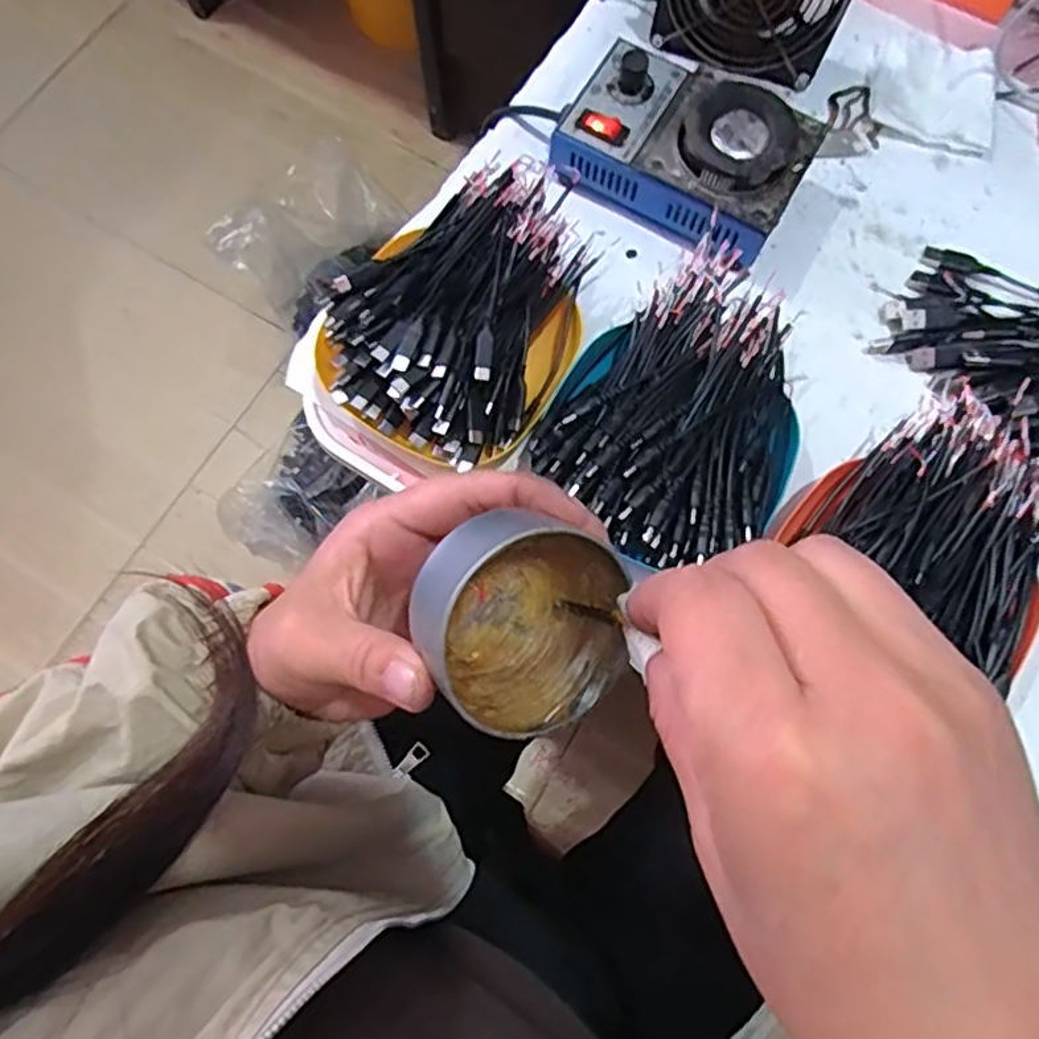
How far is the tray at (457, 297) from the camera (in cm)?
43.4
